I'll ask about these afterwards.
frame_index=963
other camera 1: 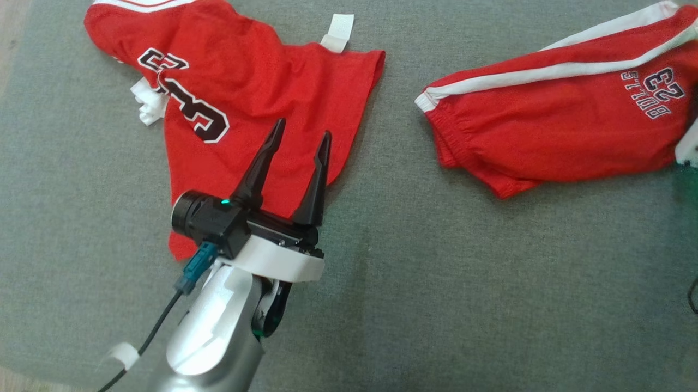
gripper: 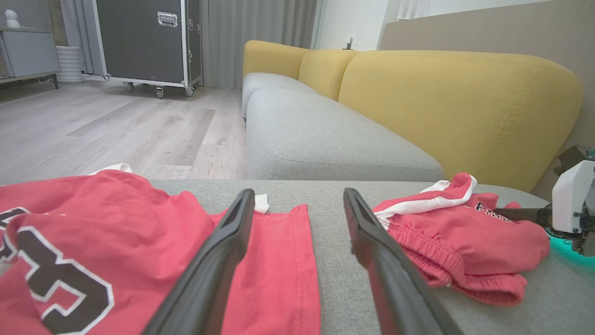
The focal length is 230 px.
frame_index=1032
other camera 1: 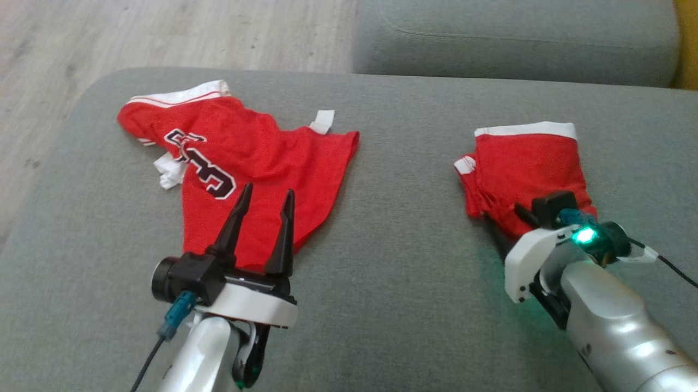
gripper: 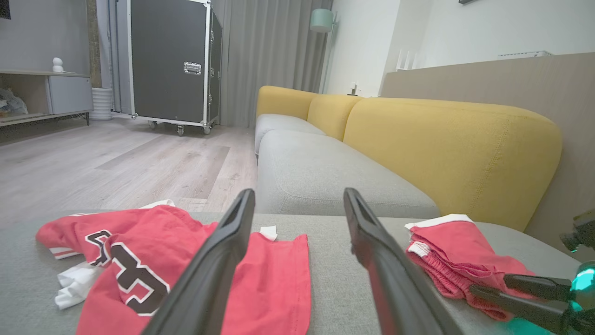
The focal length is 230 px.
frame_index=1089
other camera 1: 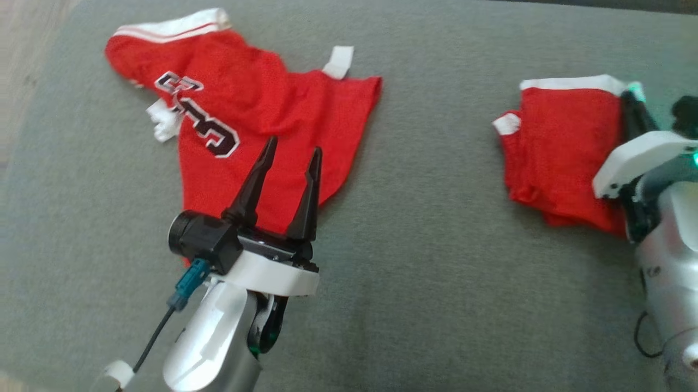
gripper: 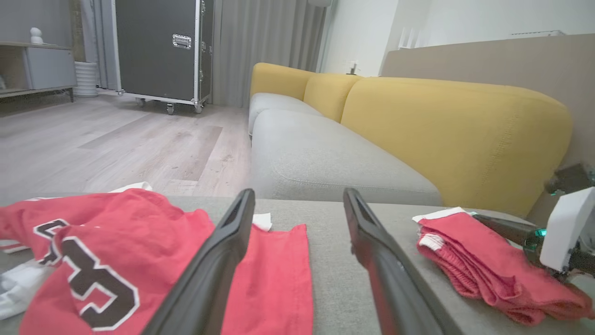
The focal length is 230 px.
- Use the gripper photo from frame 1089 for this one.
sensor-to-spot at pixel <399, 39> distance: 1670 millimeters
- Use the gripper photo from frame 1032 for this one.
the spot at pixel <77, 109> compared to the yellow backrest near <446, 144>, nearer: the yellow backrest near <446, 144>
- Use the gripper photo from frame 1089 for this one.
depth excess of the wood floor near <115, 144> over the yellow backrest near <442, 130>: 578 millimeters
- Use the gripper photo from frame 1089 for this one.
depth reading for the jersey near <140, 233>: 198 millimeters
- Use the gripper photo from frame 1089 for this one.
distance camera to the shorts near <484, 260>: 240 millimeters
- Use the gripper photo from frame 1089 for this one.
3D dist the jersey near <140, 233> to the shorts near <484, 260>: 347 millimeters
